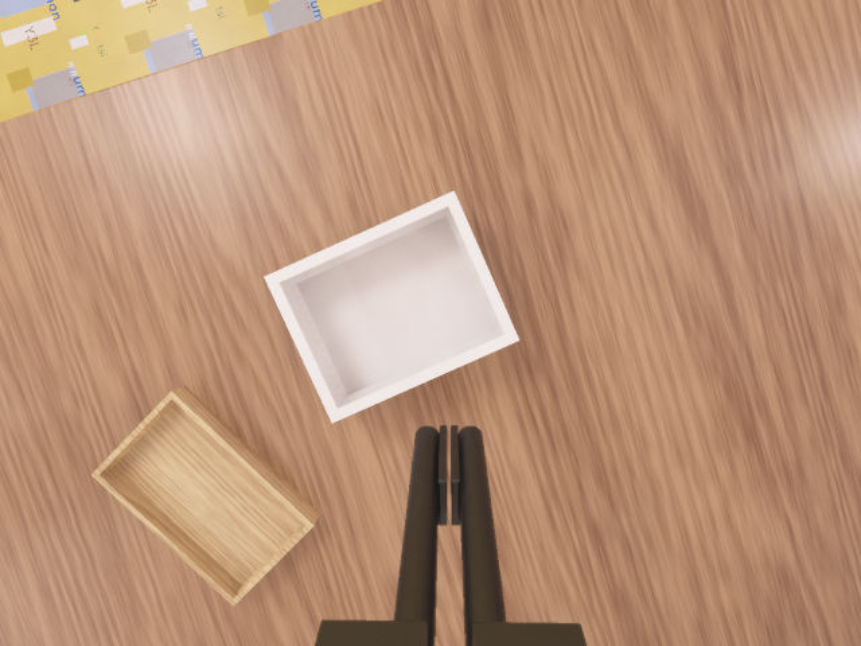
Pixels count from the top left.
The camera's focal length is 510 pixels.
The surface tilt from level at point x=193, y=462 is 0°.
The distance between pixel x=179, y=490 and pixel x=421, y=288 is 18 centimetres.
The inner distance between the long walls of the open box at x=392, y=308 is 7 centimetres.
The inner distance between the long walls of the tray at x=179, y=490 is 6 centimetres.
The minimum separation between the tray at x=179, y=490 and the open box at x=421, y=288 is 6 centimetres.
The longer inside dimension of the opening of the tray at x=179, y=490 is 10 centimetres.
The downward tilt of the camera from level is 86°.
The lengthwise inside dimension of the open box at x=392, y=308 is 9 centimetres.
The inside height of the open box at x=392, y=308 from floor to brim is 3 centimetres.
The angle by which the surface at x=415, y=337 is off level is 0°.
